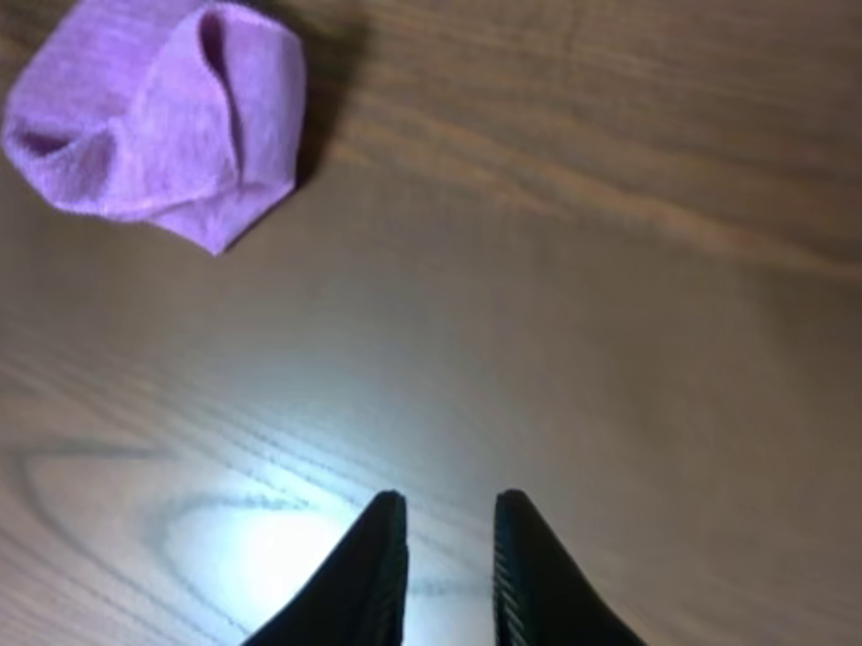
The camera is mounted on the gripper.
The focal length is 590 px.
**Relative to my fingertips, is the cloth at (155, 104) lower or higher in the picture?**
higher

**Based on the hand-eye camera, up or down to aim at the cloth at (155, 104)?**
up

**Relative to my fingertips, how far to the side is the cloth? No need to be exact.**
0.14 metres left

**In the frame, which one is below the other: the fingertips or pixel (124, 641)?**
pixel (124, 641)

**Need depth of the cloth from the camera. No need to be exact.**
0.27 metres

